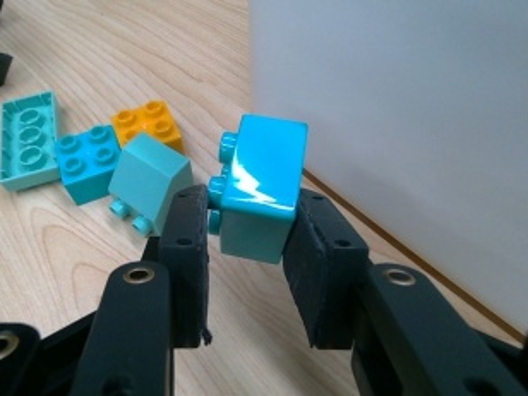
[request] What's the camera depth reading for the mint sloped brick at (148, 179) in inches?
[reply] 6.6 inches
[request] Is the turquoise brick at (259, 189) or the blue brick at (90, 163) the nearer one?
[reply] the turquoise brick
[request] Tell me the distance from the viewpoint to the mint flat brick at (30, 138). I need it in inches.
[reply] 8.5 inches
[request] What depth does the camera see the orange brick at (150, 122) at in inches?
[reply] 7.9 inches
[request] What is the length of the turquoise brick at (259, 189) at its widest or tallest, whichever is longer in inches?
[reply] 1.7 inches
